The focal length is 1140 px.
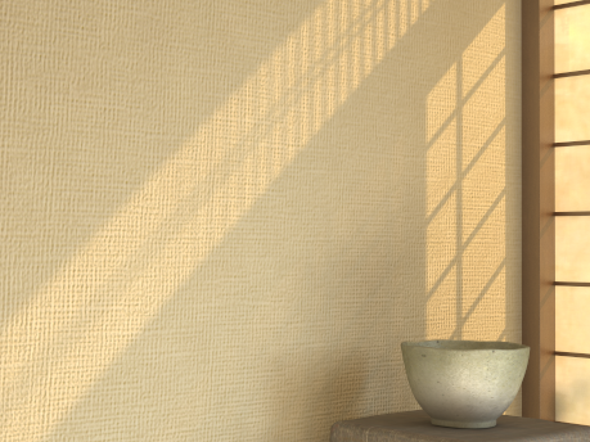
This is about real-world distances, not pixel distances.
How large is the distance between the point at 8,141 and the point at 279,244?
94 centimetres

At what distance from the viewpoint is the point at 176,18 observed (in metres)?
3.09

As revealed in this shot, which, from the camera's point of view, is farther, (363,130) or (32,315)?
(363,130)

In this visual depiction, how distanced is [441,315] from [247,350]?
2.87 ft

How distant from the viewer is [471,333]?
3.98 m

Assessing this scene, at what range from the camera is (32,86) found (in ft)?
9.10

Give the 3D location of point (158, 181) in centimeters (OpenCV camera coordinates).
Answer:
(-37, -11, 304)

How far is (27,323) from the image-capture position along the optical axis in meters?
2.75

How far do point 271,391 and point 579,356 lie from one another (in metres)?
1.33

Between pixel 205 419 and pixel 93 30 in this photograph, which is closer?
pixel 93 30

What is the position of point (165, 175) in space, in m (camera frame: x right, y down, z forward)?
(-0.35, -0.12, 3.06)

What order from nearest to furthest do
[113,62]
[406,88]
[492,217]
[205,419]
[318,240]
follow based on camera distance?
[113,62], [205,419], [318,240], [406,88], [492,217]

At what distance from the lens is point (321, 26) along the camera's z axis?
137 inches

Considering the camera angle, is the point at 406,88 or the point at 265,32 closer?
the point at 265,32

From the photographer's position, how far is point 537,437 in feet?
10.2

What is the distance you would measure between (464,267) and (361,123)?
689 mm

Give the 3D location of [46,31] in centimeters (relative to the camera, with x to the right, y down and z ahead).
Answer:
(-62, -47, 280)

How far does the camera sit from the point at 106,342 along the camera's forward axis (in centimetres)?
292

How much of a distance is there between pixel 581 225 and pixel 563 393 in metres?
0.60

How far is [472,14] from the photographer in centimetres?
401

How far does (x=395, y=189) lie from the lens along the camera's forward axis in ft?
12.2

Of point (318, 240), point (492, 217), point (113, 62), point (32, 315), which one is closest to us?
point (32, 315)

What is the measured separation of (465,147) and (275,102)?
2.95 ft
